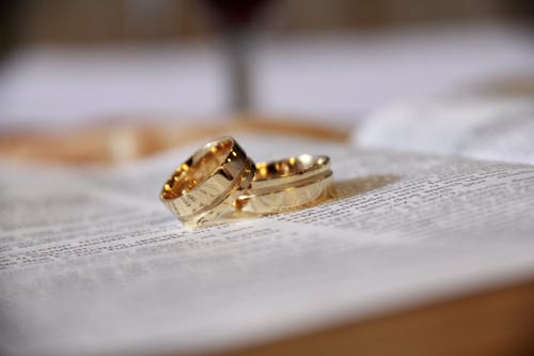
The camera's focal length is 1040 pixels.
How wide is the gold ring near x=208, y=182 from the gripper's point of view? 2.0 centimetres
